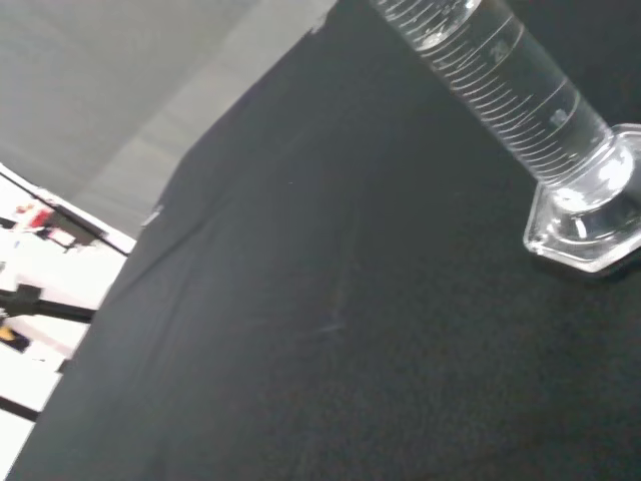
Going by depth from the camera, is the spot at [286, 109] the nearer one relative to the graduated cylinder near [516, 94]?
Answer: Nope.
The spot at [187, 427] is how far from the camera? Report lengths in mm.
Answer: ~356mm.
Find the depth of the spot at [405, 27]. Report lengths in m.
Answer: ~0.172m.
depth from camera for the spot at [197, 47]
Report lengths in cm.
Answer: ~158.2cm.
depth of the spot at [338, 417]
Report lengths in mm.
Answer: ~253mm.
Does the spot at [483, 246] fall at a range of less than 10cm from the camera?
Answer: Nope.
